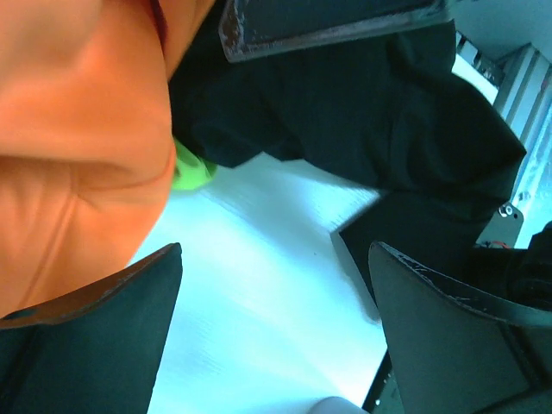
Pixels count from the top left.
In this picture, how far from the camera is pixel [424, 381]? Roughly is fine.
93 millimeters
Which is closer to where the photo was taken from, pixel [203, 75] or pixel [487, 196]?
pixel [203, 75]
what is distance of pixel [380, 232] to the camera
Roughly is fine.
327 millimeters
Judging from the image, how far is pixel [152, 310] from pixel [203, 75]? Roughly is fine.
151 millimeters
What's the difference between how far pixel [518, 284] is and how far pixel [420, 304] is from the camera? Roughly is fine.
180 millimeters
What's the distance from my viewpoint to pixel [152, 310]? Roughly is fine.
113 millimeters
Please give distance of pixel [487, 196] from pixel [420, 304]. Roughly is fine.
281 millimeters
